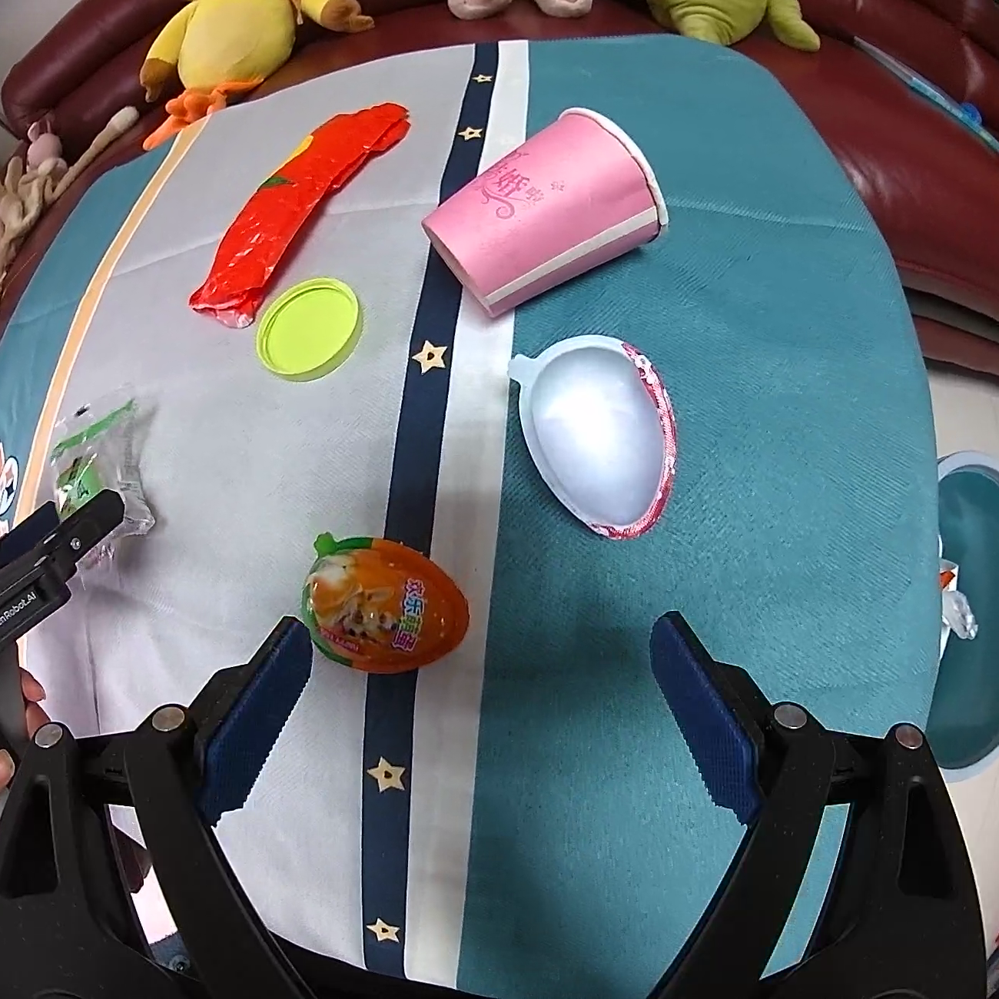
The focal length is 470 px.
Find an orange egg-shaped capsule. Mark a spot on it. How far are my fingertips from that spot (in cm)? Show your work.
Where the fingertips would meet: at (485, 626), depth ≈ 12.9 cm
Orange egg-shaped capsule: at (386, 608), depth ≈ 16.2 cm
Forward = object depth - fingertip depth = 16.2 - 12.9 = 3.3 cm
Right of the fingertips ≈ -3.5 cm
Down from the fingertips ≈ 0.3 cm
Straight-line distance = √(forward² + right² + down²) = √(3.3² + (-3.5)² + 0.3²) = 4.8 cm
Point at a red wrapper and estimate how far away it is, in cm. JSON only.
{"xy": [293, 212], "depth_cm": 21.7}
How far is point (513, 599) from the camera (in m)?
0.174
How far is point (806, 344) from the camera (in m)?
0.170
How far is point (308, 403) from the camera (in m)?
0.210
